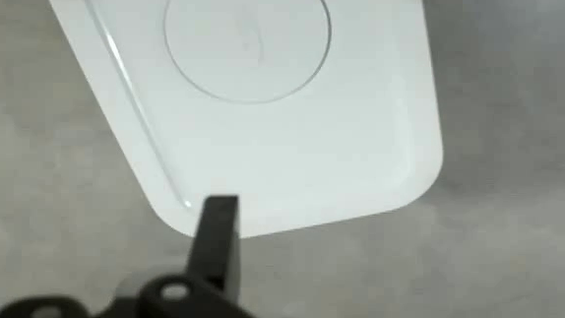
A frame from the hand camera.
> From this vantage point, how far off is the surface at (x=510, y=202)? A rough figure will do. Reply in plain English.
The surface at (x=510, y=202) appears at a camera distance of 46 centimetres.
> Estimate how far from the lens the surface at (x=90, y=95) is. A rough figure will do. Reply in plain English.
The camera sees the surface at (x=90, y=95) at a depth of 43 centimetres.
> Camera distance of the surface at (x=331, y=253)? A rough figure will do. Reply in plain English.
Measured from the camera, the surface at (x=331, y=253) is 50 centimetres away.
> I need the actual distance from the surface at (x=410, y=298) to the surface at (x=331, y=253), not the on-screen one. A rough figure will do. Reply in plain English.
Straight-line distance, the surface at (x=410, y=298) to the surface at (x=331, y=253): 7 centimetres.
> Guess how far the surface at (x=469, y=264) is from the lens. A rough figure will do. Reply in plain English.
The surface at (x=469, y=264) lies at roughly 50 centimetres from the camera.
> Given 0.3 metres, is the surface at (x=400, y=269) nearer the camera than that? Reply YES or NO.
NO
